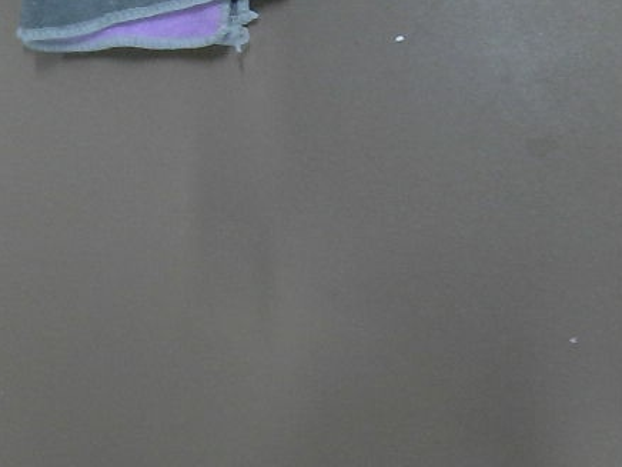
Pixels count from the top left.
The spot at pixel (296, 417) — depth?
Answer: 298 millimeters
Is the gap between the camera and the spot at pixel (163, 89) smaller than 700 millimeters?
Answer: yes
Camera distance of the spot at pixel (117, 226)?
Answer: 331 millimeters
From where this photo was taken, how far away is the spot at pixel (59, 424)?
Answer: 326 millimeters
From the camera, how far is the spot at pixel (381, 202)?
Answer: 300 millimeters
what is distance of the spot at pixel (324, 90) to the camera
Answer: 313 millimeters
